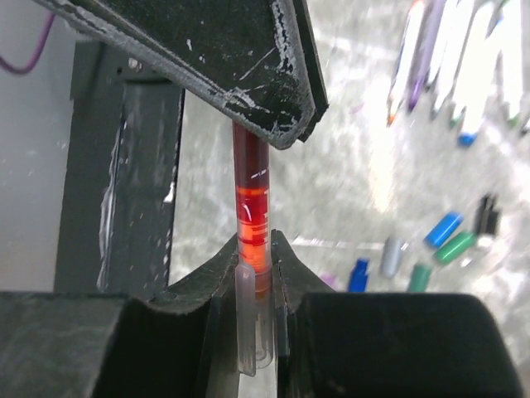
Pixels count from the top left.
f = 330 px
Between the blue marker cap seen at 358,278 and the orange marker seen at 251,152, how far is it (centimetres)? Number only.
20.6
